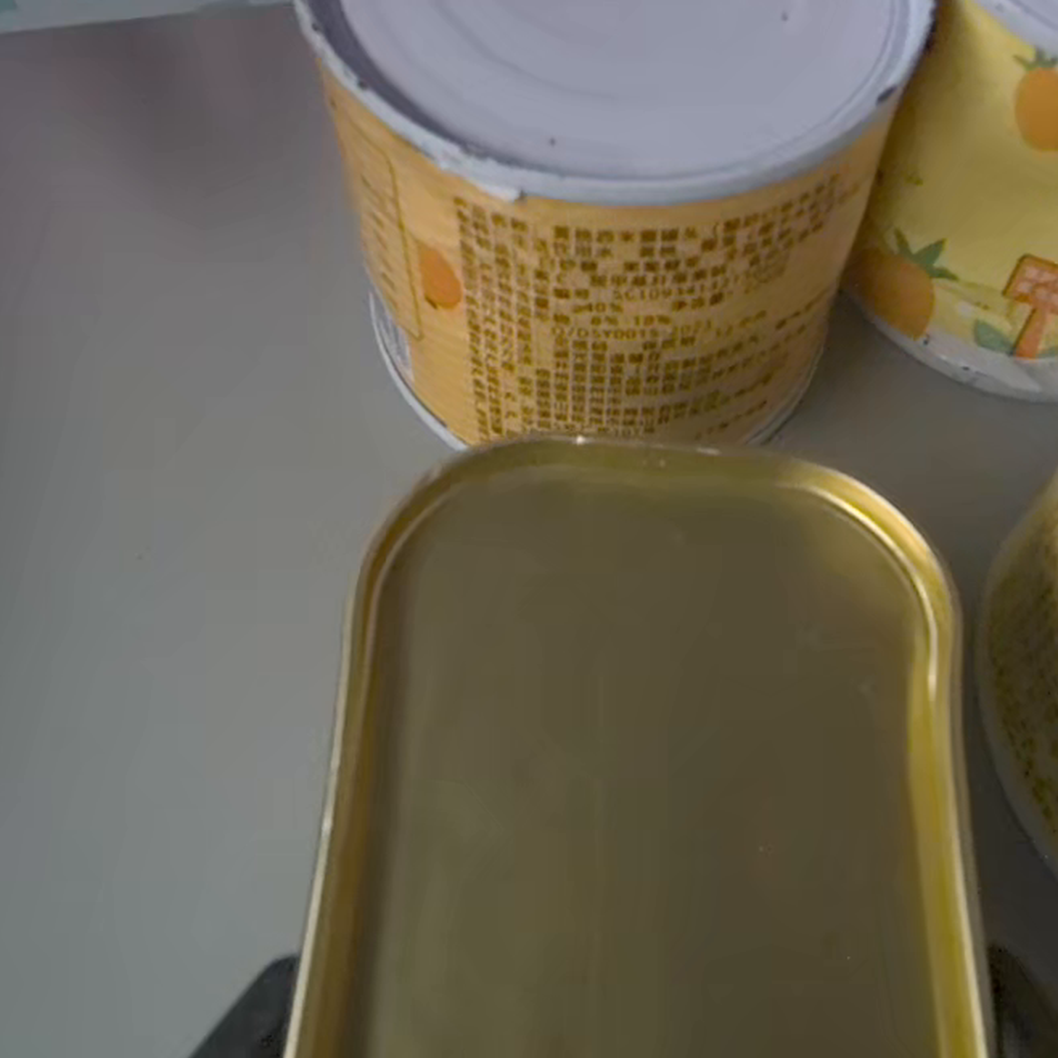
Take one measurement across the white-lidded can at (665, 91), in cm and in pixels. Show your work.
Real size ≈ 6.1 cm
Edge pixels: (327, 94), (900, 90)
Apparent size = √((900 − 327)² + (94 − 90)²) = 573 px
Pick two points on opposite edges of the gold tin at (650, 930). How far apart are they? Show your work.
Real size ≈ 5.2 cm
Edge pixels: (307, 930), (978, 930)
Apparent size = 978 − 307 = 671 px
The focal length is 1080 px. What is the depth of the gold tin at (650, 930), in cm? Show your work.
Distance = focal length × real size / apparent size = 1080 × 5.2 / 671 = 8.4 cm
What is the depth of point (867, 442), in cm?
16.7
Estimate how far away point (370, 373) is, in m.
0.167
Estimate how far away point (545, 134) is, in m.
0.113
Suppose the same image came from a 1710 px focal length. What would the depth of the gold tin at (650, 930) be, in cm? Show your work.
Distance = focal length × real size / apparent size = 1710 × 5.2 / 671 = 13.3 cm
